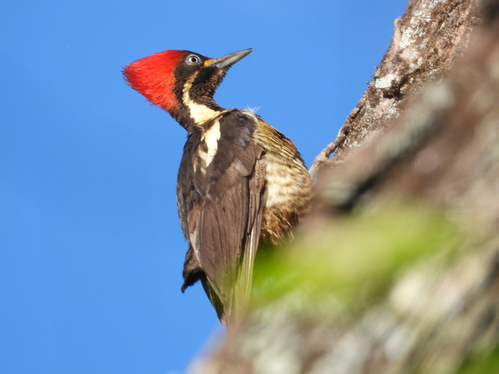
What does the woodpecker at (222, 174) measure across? 100 millimetres
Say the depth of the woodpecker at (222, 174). 672 millimetres
